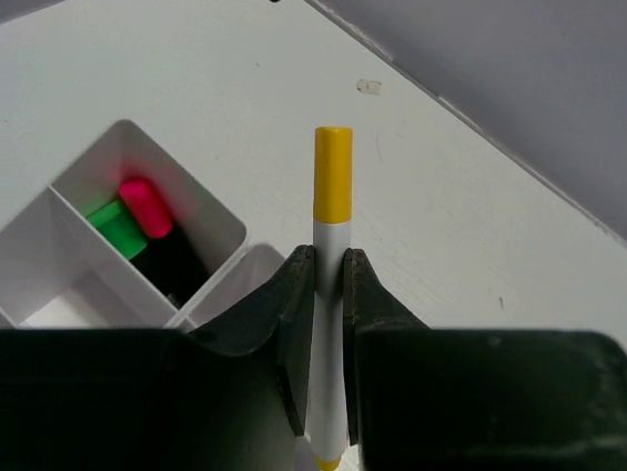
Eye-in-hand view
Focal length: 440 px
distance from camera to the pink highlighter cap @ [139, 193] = 25cm
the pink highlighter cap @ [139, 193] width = 2cm
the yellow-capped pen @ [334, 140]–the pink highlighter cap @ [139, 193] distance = 17cm
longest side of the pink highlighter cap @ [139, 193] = 4cm
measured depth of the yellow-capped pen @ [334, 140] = 13cm
